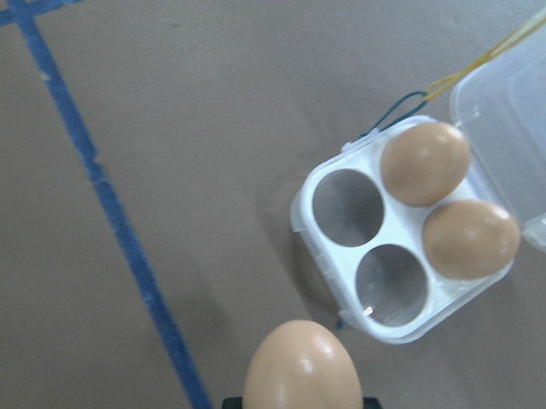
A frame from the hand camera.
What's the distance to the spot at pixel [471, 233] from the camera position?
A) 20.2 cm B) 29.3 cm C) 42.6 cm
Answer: A)
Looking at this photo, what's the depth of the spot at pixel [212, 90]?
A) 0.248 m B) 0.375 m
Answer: A)
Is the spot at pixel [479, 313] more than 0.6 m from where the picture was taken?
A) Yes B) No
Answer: B)
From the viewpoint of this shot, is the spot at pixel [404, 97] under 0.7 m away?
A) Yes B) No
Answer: A)
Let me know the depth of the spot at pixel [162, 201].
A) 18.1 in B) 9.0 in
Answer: B)
